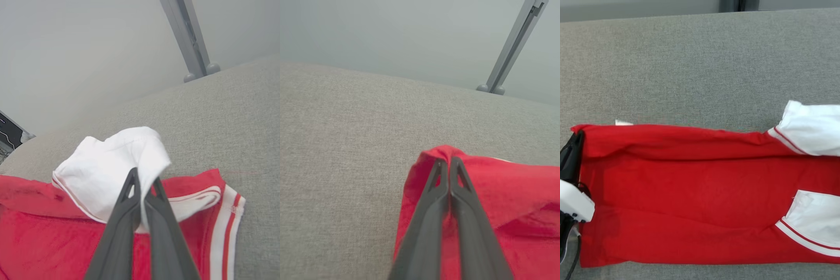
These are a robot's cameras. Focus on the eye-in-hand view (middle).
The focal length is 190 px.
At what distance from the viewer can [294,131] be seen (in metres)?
0.205

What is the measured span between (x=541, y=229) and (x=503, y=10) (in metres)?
0.543

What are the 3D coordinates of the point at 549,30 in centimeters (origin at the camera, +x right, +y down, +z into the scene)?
(38.0, -32.7, 51.2)

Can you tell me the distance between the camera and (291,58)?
0.566 m

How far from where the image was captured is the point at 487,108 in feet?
1.002

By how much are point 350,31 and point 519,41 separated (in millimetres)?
476

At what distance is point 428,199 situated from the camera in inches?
2.96

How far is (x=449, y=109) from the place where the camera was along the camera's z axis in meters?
0.278

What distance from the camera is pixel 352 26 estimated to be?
0.513m

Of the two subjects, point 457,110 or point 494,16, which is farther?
point 494,16

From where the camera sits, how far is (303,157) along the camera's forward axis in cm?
18.4

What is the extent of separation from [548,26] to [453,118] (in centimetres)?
50.5

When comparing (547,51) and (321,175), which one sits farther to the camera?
(547,51)

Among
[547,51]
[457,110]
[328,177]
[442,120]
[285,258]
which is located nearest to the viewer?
[285,258]

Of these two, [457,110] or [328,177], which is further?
[457,110]

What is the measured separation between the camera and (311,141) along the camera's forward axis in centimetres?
19.9

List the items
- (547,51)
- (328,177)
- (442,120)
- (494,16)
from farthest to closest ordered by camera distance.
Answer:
1. (547,51)
2. (494,16)
3. (442,120)
4. (328,177)

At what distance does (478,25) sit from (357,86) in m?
0.404

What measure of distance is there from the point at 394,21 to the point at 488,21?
0.805 feet

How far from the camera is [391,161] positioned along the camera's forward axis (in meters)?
0.194

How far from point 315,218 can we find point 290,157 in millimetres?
64

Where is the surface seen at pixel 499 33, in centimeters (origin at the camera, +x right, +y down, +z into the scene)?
(22.5, -30.2, 51.9)

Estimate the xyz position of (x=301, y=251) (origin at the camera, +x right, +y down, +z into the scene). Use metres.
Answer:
(-0.078, 0.075, 0.134)
